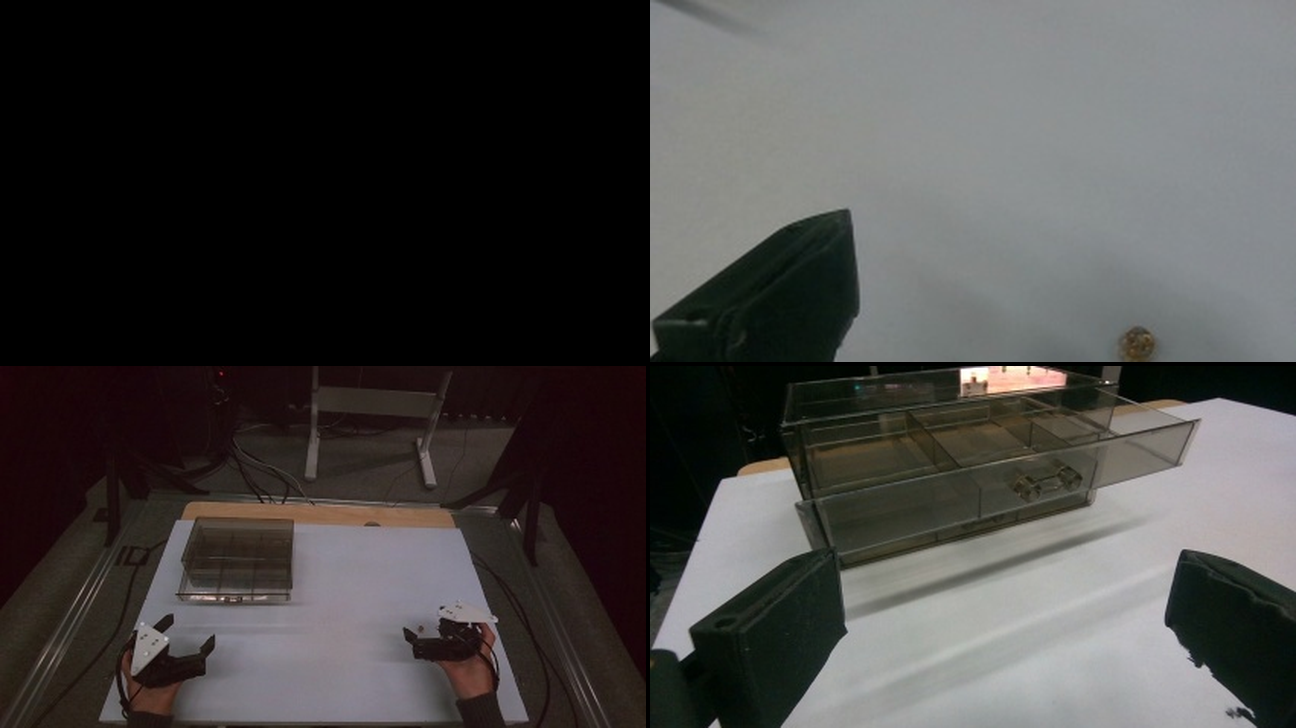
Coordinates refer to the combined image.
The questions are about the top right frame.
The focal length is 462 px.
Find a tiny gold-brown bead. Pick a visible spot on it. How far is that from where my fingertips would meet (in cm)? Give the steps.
Where the fingertips would meet: at (1066, 229), depth ≈ 11.2 cm
Tiny gold-brown bead: at (1135, 344), depth ≈ 16.5 cm
Forward = object depth − fingertip depth = 16.5 − 11.2 = 5.3 cm
Right of the fingertips ≈ 2.9 cm
Down from the fingertips ≈ 4.4 cm
Straight-line distance = √(forward² + right² + down²) = √(5.3² + 2.9² + 4.4²) = 7.5 cm
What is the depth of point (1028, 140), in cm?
22.8
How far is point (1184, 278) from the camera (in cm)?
18.9
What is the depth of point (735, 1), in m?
0.29
